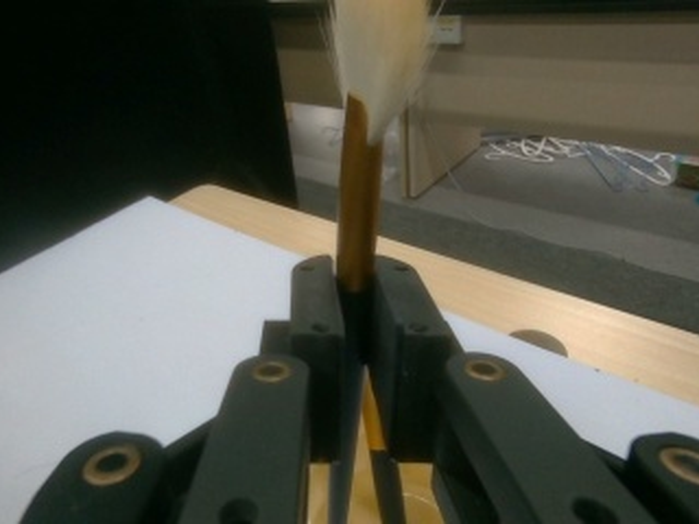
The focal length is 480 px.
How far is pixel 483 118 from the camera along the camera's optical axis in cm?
156.6

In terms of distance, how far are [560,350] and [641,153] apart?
2.012 meters

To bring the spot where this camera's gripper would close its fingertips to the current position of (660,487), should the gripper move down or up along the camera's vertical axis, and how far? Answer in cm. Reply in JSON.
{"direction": "down", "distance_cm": 1.8}

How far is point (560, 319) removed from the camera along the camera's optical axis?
1.436 ft

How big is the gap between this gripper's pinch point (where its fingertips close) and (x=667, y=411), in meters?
0.319

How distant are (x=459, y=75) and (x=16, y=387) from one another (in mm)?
1477

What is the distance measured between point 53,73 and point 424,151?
1.327 meters

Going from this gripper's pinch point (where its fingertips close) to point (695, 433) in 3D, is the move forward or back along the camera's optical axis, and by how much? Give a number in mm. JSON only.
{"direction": "forward", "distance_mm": 206}

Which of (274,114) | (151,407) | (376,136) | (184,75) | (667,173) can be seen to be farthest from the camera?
(667,173)

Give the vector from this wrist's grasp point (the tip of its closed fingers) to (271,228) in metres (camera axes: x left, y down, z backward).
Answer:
(0.098, -0.050, -0.487)

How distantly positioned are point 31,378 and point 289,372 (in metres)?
0.431

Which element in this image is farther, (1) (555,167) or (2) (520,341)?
(1) (555,167)

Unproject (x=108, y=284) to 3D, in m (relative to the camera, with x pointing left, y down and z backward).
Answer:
(0.265, 0.025, -0.497)

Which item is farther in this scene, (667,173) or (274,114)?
(667,173)

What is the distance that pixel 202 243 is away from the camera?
550 mm

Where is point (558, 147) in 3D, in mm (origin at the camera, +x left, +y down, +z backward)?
(-912, -506, -2182)

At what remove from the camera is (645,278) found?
145.0cm

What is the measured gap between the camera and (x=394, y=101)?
82 millimetres

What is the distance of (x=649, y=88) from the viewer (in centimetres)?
130.6

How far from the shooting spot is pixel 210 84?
3.708 feet

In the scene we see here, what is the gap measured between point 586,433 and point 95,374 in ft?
1.247

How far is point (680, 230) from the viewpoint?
1.623 metres

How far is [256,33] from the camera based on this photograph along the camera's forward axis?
48.32 inches

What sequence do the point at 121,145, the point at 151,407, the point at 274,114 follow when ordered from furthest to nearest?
the point at 274,114 → the point at 121,145 → the point at 151,407

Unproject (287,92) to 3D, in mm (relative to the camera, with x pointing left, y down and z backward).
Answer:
(258, -693, -1926)

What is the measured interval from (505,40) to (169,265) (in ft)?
4.148
